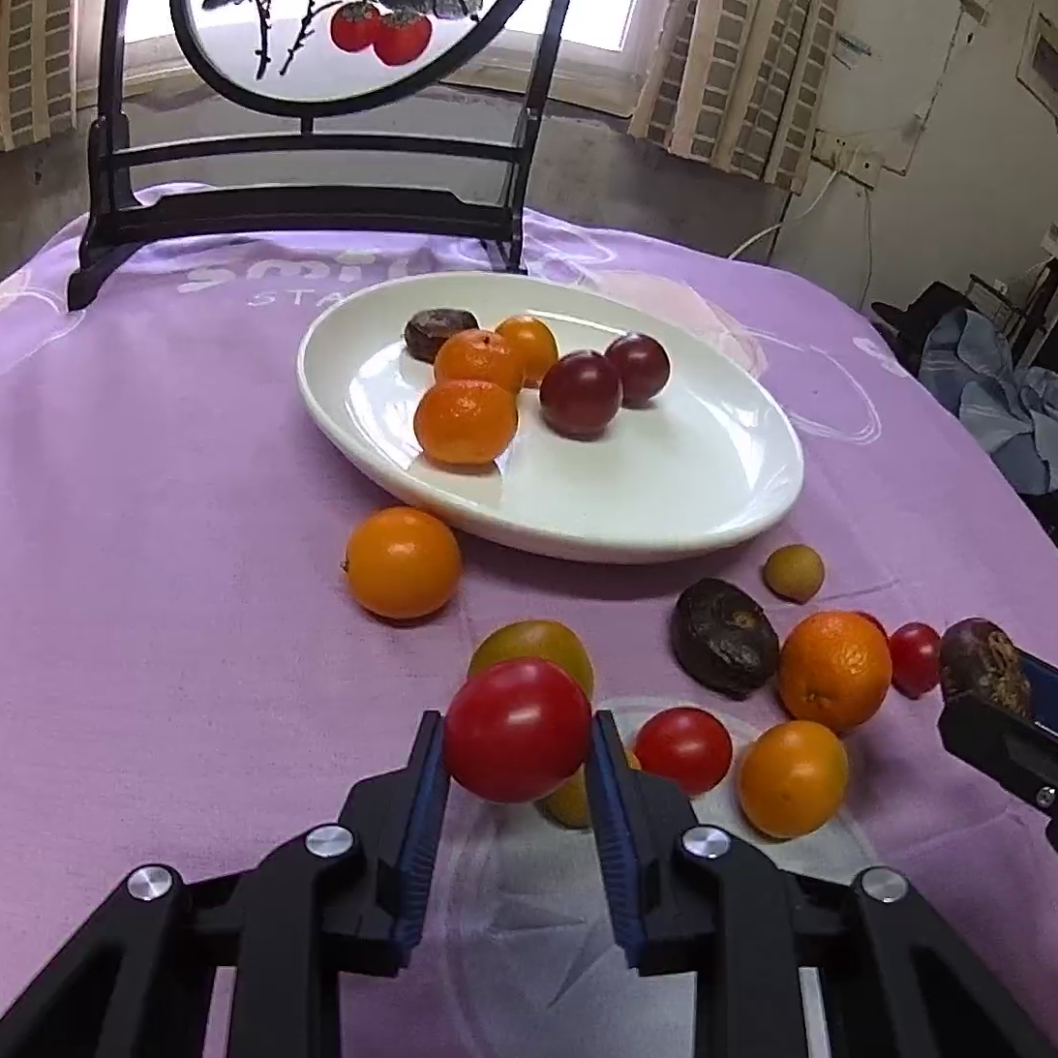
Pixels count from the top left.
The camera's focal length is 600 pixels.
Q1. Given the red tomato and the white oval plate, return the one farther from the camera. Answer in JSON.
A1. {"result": "white oval plate"}

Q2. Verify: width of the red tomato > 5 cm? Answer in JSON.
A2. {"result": false}

